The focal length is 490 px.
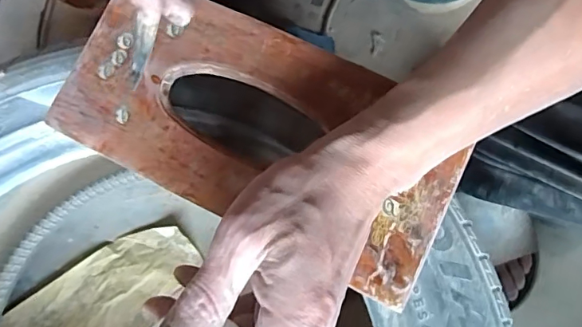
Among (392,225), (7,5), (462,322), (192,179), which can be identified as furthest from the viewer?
(7,5)

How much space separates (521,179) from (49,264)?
522mm

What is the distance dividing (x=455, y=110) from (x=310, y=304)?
108 mm

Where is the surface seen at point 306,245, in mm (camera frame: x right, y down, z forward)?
(8, 34, 215)

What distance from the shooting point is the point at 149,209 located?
616 millimetres

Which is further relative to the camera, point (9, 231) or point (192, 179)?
point (9, 231)

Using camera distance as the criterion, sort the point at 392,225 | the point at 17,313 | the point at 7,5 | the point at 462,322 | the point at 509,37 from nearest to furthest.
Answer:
the point at 509,37
the point at 392,225
the point at 462,322
the point at 17,313
the point at 7,5

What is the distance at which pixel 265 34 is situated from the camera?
0.311 m

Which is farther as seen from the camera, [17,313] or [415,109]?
[17,313]

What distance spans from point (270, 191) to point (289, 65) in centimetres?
11.0

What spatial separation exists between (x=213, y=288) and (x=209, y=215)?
385 mm

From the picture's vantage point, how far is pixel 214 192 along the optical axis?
1.012 ft

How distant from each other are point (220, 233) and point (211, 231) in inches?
15.12

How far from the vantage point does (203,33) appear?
0.323 metres

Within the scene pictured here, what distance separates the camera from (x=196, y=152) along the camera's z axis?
314mm

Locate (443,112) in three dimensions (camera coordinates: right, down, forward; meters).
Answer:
(0.072, -0.024, 0.221)

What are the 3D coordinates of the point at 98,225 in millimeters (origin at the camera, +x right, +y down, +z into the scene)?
(-225, 70, 615)

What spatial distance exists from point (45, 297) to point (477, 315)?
477 mm

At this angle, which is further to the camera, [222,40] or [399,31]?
[399,31]

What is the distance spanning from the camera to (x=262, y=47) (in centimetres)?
31.1

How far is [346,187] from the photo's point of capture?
0.231m

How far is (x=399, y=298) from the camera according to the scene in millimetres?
278

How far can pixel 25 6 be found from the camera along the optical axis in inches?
26.57
